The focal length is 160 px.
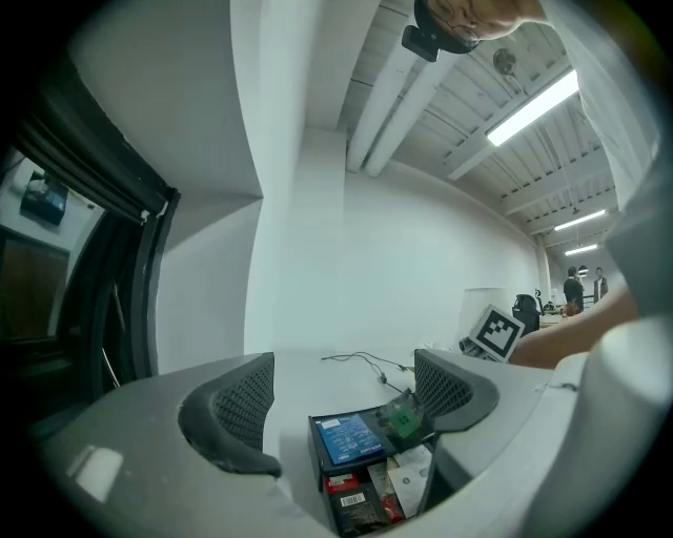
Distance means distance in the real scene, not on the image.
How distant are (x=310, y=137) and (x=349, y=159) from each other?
411mm

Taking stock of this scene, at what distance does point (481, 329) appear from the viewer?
0.548 ft

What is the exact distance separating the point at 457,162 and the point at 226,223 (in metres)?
2.418

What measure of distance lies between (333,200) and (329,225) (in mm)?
215

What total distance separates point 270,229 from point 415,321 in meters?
1.373

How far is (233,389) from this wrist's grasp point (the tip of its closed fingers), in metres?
0.080

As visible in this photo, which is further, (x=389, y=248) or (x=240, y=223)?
(x=389, y=248)

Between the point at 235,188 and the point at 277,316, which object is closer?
the point at 235,188

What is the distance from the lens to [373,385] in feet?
1.757

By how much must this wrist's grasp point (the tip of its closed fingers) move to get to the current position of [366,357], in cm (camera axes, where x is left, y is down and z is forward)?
(-14.8, 44.6, 72.8)

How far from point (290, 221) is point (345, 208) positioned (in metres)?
0.546

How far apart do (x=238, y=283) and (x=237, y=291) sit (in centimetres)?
2.1

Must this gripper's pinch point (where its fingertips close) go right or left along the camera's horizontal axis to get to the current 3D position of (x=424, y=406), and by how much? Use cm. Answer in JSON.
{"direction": "right", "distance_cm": 3.9}

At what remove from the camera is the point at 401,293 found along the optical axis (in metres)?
1.329

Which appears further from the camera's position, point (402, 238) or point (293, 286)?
point (402, 238)

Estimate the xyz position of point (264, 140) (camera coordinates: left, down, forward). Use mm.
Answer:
(176, -309, 289)

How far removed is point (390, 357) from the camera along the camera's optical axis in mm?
854

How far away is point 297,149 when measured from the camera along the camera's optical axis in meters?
0.901

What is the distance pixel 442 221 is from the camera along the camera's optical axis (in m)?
1.598

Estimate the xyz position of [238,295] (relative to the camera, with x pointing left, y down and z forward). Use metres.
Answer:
(0.247, 0.060, 0.346)

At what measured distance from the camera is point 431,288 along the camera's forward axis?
142.0cm

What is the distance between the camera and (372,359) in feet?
2.664

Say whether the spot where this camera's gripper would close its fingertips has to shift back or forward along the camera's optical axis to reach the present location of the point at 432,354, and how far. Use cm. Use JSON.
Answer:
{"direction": "back", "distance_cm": 3.6}

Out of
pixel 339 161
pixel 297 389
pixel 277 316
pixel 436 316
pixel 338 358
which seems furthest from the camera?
pixel 436 316

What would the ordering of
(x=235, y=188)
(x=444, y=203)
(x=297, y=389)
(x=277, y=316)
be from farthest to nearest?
(x=444, y=203) > (x=277, y=316) > (x=297, y=389) > (x=235, y=188)

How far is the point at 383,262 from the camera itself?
1.334 meters

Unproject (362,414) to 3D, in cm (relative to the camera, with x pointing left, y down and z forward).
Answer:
(-5.3, 33.6, 29.2)
